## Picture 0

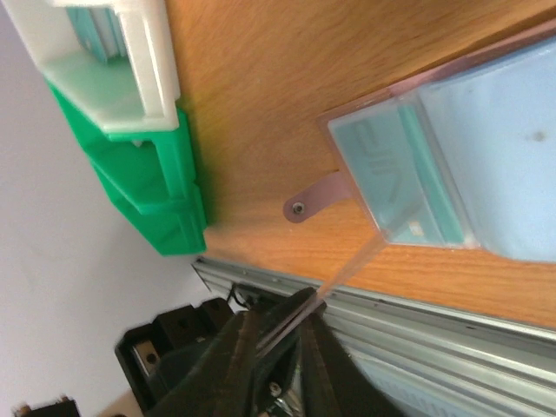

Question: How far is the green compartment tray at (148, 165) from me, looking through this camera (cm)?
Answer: Looks like 43.8 centimeters.

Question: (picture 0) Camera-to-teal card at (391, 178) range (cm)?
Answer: Close to 20.0 centimeters.

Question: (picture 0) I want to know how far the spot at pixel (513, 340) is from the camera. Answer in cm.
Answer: Looks like 22.2 centimeters.

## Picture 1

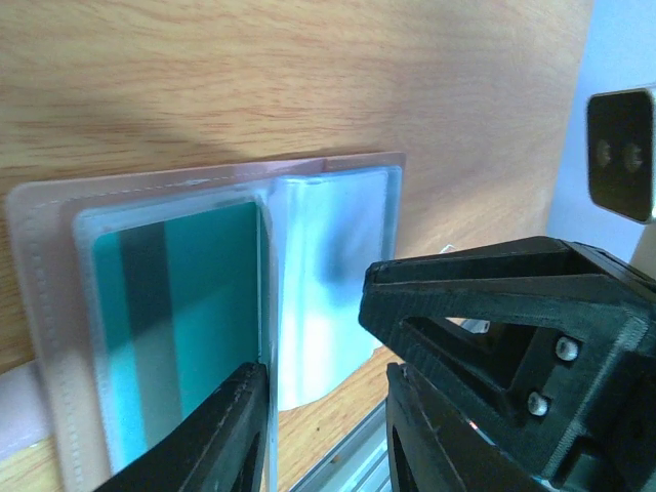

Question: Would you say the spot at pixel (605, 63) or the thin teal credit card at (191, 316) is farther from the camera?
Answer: The spot at pixel (605, 63) lies farther out.

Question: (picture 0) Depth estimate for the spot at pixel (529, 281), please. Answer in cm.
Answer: Approximately 18.3 centimeters.

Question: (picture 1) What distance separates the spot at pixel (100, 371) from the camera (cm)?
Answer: 10.3 centimeters or so.

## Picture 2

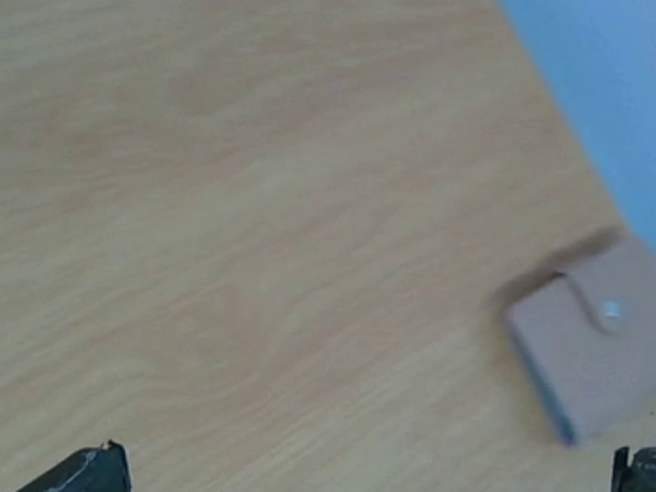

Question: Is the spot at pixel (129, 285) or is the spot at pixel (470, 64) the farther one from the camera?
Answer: The spot at pixel (470, 64) is farther.

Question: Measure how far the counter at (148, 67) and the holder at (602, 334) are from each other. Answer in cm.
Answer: 25.7 centimeters or so.

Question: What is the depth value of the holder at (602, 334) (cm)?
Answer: I'd say 36.9 centimeters.

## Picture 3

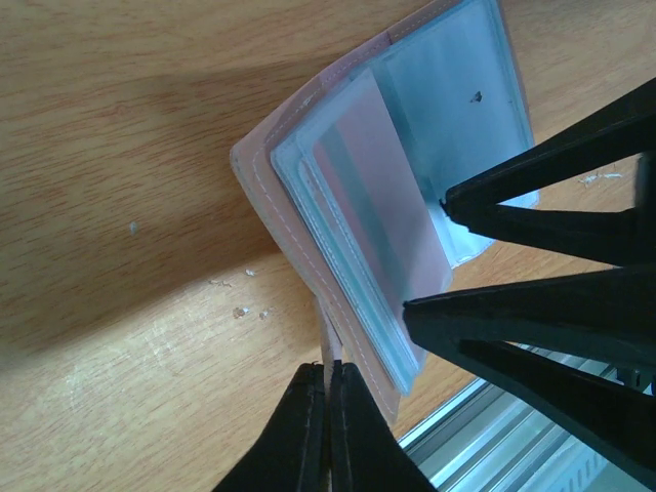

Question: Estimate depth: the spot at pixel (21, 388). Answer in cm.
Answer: Close to 11.1 centimeters.

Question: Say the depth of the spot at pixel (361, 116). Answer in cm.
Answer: Roughly 12.4 centimeters from the viewpoint.

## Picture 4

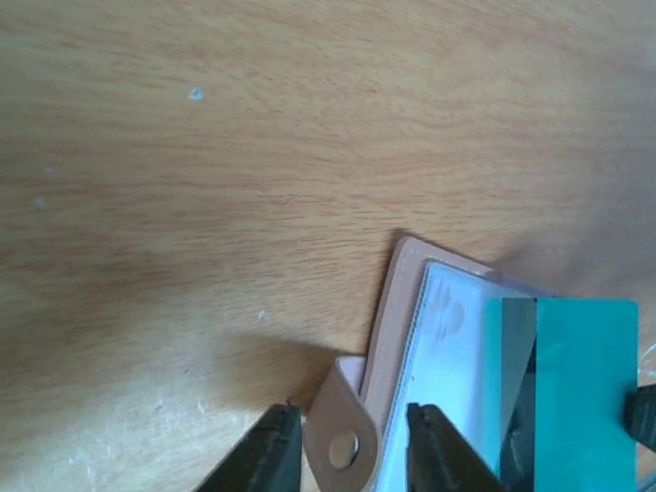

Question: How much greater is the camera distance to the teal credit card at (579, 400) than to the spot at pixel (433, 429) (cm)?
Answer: Just about 9.5 centimeters.

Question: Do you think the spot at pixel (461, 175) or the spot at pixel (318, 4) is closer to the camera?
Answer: The spot at pixel (318, 4) is the nearer one.

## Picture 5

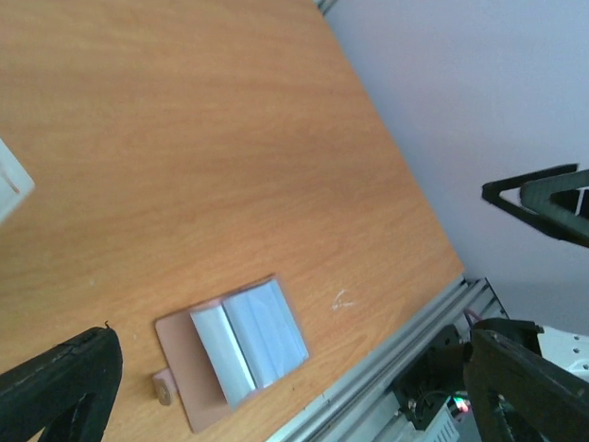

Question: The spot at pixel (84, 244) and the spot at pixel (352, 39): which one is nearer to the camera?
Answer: Pretty sure it's the spot at pixel (84, 244).

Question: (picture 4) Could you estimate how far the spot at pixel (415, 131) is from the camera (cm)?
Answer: About 16.8 centimeters from the camera.

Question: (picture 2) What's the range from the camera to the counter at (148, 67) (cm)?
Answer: Roughly 33.9 centimeters.

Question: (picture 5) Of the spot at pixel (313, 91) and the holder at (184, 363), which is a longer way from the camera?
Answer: the spot at pixel (313, 91)

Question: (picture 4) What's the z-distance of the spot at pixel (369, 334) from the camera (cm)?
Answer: Roughly 16.2 centimeters.

